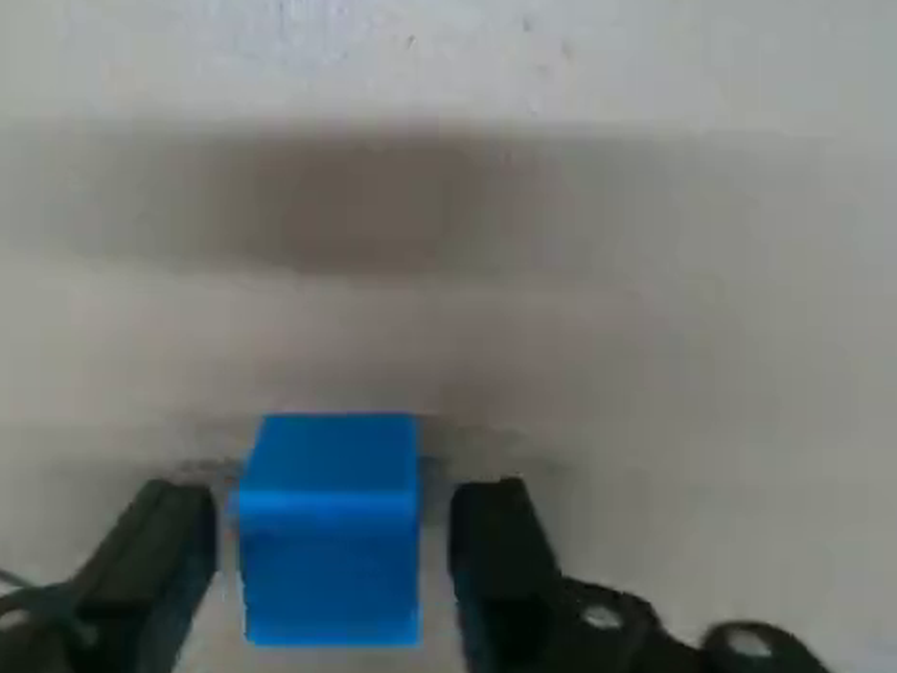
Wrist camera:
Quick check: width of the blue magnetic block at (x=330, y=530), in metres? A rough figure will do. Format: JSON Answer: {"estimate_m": 0.03}
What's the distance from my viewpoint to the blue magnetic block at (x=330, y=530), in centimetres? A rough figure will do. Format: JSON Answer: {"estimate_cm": 14}
